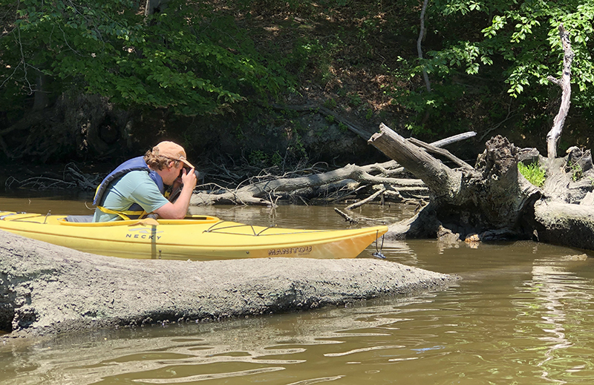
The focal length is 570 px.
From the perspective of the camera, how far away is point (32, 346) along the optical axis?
315 centimetres

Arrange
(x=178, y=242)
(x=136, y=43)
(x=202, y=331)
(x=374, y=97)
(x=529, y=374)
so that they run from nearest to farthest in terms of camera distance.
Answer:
(x=529, y=374)
(x=202, y=331)
(x=178, y=242)
(x=136, y=43)
(x=374, y=97)

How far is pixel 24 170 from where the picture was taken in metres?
12.9

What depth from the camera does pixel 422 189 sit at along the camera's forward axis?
9430 mm

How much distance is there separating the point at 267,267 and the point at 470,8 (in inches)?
342

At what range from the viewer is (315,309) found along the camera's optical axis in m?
4.04

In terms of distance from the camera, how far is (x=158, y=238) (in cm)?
462

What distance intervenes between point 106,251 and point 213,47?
721 cm

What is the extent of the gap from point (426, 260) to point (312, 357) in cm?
309

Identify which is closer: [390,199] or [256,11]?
[390,199]

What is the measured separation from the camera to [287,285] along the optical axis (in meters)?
3.93

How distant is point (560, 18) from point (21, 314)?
985cm

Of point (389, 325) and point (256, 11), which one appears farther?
point (256, 11)

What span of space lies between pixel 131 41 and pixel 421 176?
5786mm

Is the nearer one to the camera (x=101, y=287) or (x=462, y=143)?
(x=101, y=287)

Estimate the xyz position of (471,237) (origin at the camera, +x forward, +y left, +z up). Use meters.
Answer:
(7.06, -2.16, -0.56)

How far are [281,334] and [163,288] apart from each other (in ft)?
2.69

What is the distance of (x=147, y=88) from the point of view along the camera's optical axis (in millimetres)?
10789

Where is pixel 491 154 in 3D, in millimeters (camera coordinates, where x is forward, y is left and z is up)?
(6141, -2084, 406)

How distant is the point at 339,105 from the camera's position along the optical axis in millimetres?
13078

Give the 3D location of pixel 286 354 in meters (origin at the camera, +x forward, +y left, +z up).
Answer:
(3.03, 0.05, -0.86)

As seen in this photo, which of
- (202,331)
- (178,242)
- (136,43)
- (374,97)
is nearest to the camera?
(202,331)

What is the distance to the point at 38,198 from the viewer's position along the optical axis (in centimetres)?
1020
